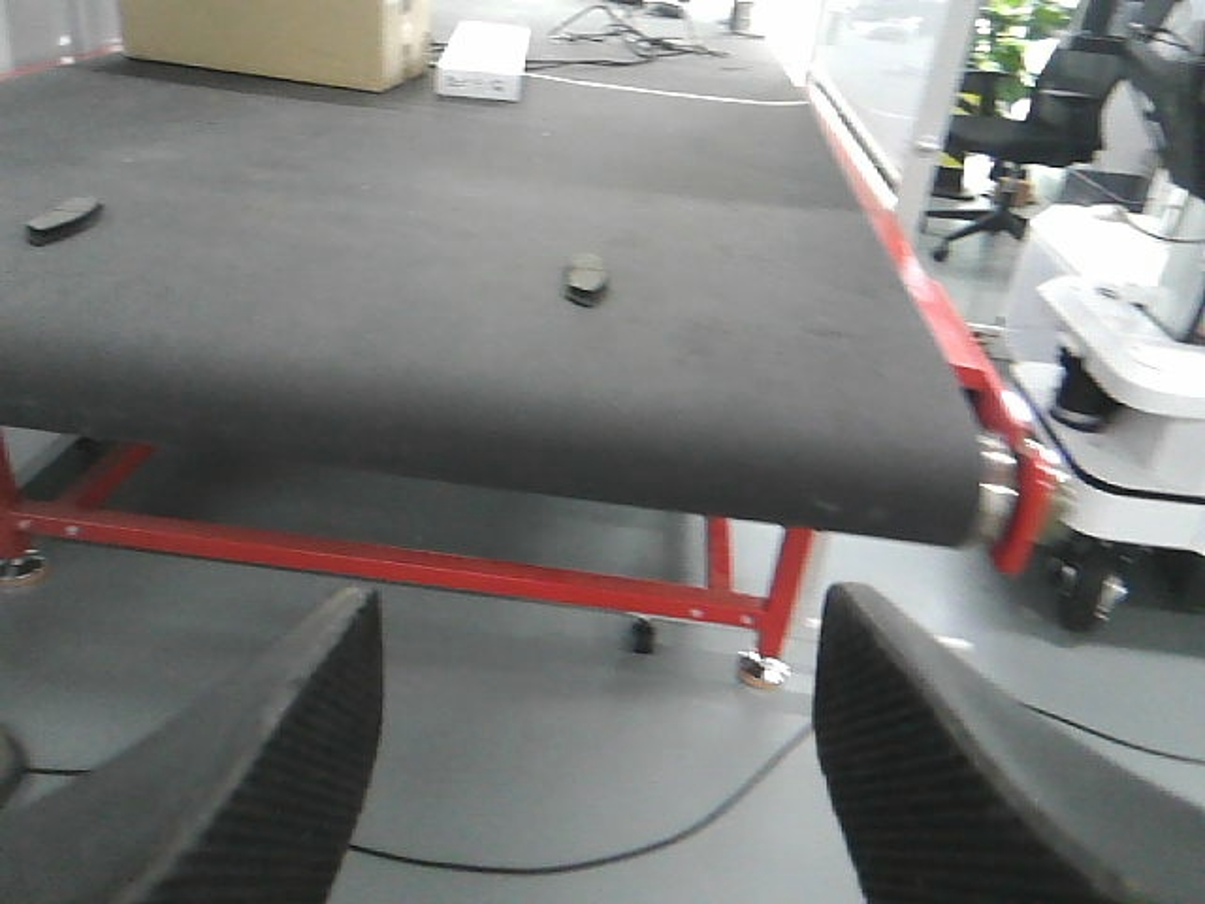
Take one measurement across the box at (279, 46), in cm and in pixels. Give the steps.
Real size: about 50.3 cm
Endpoints: (125, 46), (428, 46)
Size in pixels = 428 - 125 = 303 px
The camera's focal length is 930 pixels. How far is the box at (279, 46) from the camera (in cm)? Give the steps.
Depth = focal length * real size / size in pixels = 930 * 50.3 / 303 = 154.4 cm
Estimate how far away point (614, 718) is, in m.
1.47
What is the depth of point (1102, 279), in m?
2.00
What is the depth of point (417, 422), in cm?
69.7
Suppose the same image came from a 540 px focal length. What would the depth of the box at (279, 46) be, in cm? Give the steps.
Depth = focal length * real size / size in pixels = 540 * 50.3 / 303 = 89.6 cm
